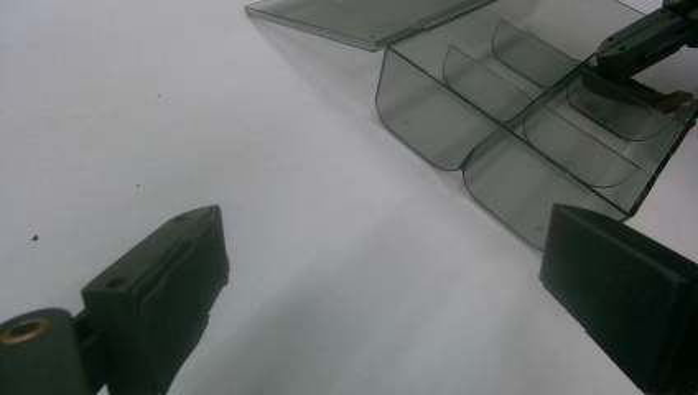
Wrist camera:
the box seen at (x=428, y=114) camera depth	17.0 cm
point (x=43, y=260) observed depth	13.4 cm
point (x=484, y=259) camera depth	16.1 cm
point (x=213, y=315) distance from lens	13.1 cm
